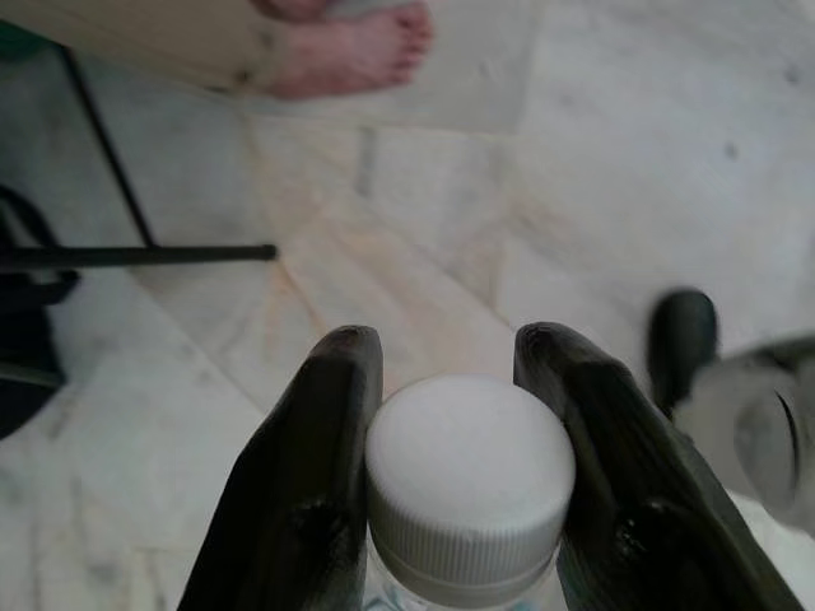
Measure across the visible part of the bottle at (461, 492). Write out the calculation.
Actual span ≈ 2.5 cm
Edge pixels: (369, 491), (570, 494)
Span in pixels = √((570 − 369)² + (494 − 491)²) = 201 px
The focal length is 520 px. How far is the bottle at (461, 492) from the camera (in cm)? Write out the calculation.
Distance from the camera = focal length × actual span ÷ span in pixels = 520 × 2.5 ÷ 201 = 6.5 cm
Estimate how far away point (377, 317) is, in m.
0.644
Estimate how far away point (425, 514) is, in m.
0.061
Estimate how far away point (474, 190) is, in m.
0.621
